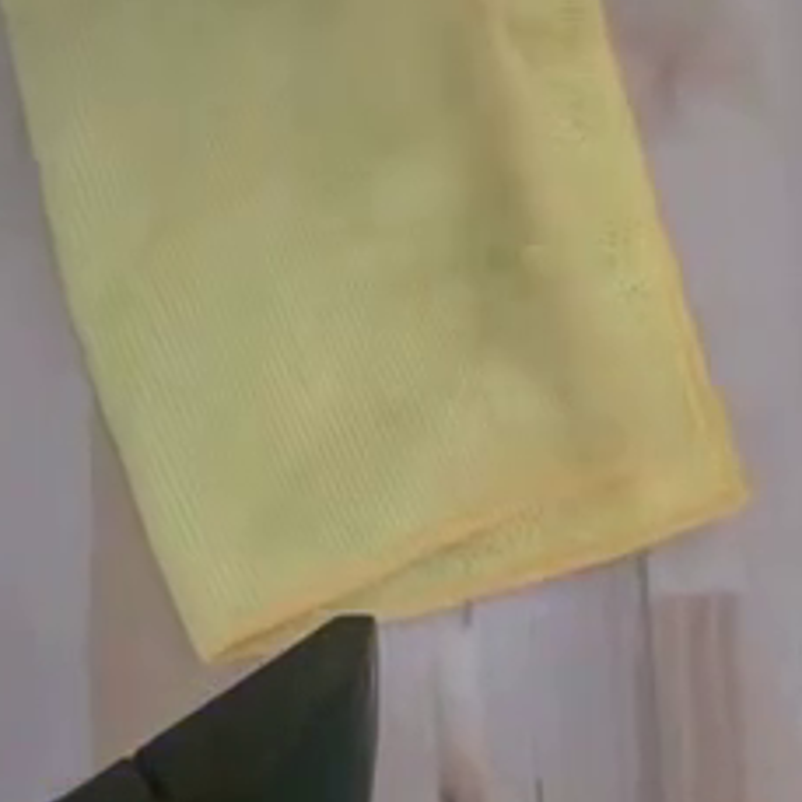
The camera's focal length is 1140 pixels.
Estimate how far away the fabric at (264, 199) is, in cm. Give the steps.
True size ≈ 14.9 cm
Opposite edges: (60, 260), (622, 95)
Size in pixels = √((622 - 60)² + (260 - 95)²) = 586 px
Distance = focal length · true size / size in pixels = 1140 · 14.9 / 586 = 29.0 cm
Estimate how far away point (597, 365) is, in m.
0.29
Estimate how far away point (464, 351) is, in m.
0.28
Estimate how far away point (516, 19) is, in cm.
30.1
